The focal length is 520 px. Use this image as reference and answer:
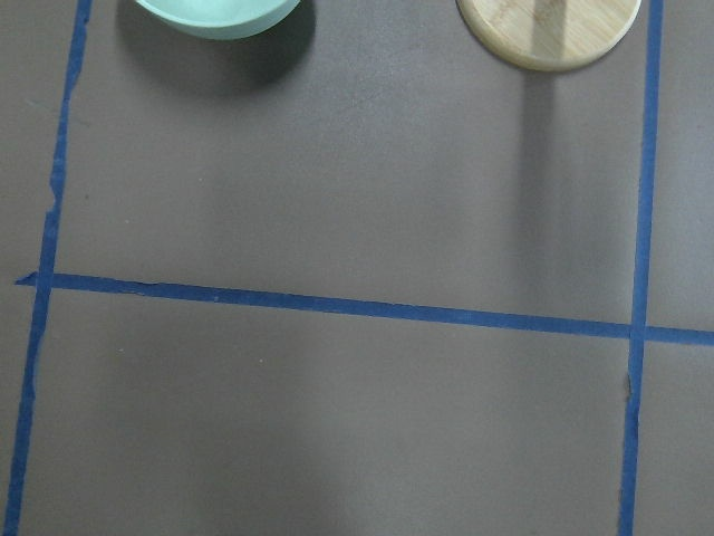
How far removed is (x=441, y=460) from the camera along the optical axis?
346mm

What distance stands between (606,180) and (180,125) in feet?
0.973

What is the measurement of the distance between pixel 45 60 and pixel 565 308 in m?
0.393

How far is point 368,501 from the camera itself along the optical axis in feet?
1.125

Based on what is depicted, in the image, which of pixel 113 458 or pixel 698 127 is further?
pixel 698 127

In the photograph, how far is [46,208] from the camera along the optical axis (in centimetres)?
34.3

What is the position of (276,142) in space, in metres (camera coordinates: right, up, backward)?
(-0.056, 0.085, -0.352)

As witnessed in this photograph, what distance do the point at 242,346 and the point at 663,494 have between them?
0.997 feet

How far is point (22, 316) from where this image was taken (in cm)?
33.9

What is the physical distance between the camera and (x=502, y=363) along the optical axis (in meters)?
0.352

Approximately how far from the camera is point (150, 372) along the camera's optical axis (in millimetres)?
341

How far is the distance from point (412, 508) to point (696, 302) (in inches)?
9.57

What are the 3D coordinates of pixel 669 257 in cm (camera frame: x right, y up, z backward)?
(21.8, 0.6, -36.0)

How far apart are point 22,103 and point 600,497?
473 millimetres

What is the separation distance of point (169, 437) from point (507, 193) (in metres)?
0.280

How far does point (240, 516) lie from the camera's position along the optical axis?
0.339 meters

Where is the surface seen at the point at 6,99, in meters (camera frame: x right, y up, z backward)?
(-0.237, 0.112, -0.346)

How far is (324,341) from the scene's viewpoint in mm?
347

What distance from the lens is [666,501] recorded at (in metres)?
0.352
